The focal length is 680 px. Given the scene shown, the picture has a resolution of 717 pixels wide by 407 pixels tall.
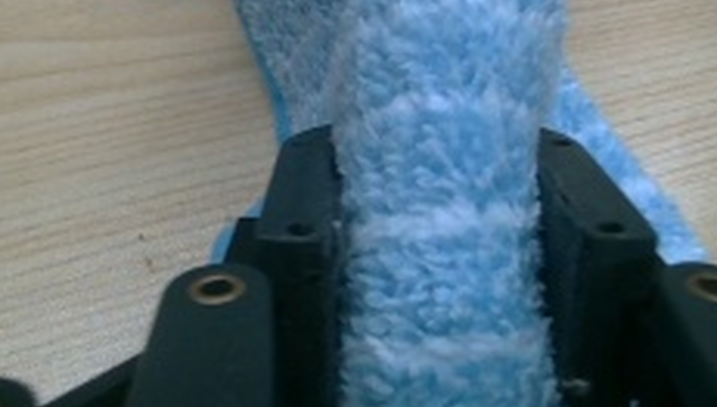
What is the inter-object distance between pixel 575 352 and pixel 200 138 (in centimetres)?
10.0

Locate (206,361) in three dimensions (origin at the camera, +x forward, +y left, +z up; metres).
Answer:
(0.062, 0.014, -0.014)

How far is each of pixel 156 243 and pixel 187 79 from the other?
1.61 inches

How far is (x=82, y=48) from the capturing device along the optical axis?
161mm

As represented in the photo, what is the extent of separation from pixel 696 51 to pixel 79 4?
154 millimetres

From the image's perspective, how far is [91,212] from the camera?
0.145 metres

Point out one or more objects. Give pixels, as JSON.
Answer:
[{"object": "fluffy blue-and-white striped cloth", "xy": [426, 82]}]

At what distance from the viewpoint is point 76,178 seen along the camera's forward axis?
0.487 ft

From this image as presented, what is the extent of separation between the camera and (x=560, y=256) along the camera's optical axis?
0.081 meters

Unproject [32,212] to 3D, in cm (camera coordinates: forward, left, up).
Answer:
(14.5, 7.0, -0.2)

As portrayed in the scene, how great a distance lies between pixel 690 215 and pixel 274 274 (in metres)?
0.105

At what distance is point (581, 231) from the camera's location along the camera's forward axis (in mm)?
76

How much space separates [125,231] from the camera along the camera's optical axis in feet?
0.471

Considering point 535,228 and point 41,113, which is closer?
point 535,228

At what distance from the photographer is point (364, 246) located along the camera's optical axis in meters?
0.083

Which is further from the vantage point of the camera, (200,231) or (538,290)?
(200,231)

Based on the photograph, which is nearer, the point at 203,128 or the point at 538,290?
the point at 538,290

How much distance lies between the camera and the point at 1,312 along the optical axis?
5.40 inches
